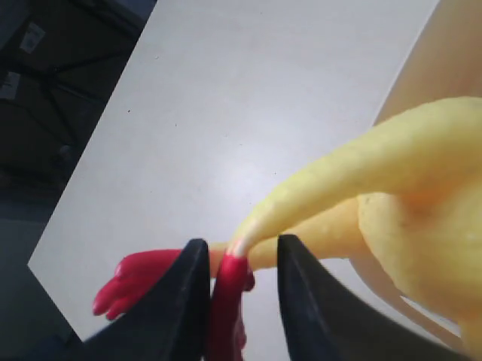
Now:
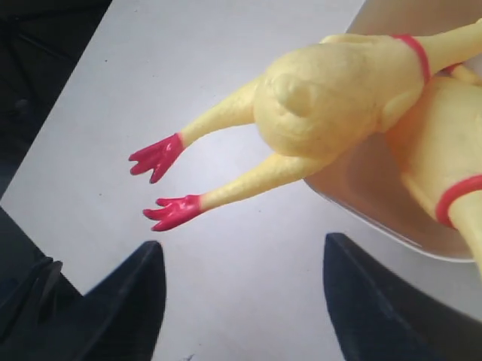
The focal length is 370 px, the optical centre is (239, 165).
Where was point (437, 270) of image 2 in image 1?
out of view
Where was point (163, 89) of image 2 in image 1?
[184, 139]
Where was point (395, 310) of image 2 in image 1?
on the gripper
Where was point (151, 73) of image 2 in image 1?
[171, 122]
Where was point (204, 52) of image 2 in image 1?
[225, 96]
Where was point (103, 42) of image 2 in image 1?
[124, 92]
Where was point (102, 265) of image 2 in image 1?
hidden
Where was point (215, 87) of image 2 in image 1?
[238, 135]
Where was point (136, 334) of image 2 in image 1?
on the gripper
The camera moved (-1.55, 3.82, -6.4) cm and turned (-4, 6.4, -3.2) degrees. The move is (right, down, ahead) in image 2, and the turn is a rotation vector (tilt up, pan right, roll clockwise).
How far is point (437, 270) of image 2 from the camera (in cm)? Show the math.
Match in image 1: out of view, so can't triangulate
Estimated depth ≈ 35.8 cm
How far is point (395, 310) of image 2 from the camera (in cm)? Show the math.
Match in image 1: it moves with the camera, so can't triangulate
Estimated depth ≈ 7.5 cm
